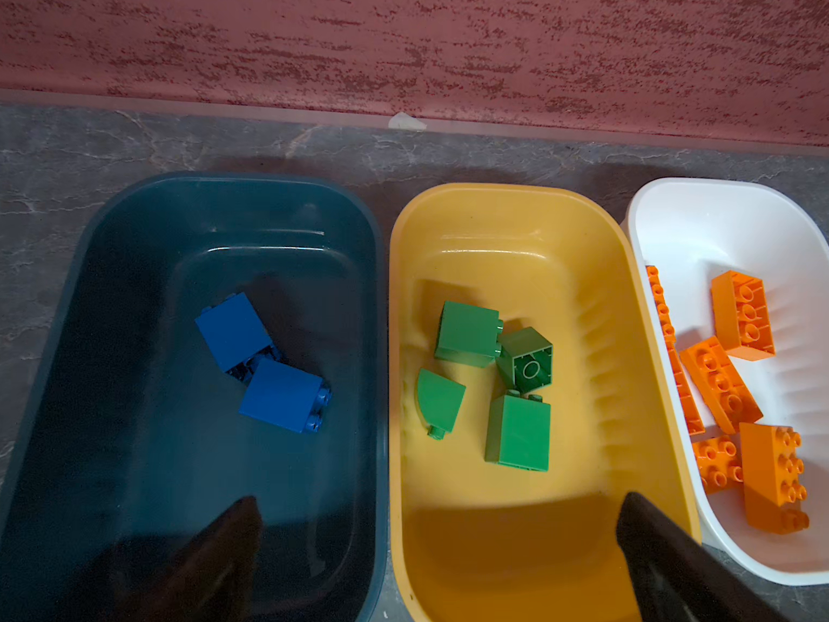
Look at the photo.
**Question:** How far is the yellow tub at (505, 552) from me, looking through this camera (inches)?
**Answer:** Approx. 9.1 in

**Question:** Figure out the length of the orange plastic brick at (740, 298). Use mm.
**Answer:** Approx. 70 mm

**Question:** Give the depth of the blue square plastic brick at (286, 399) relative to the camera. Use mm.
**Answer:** Approx. 214 mm

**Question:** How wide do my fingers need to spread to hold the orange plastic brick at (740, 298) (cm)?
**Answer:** Approx. 4.4 cm

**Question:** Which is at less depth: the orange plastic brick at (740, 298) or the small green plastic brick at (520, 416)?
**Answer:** The small green plastic brick

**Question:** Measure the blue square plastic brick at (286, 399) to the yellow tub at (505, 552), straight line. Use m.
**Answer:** Approx. 0.164 m

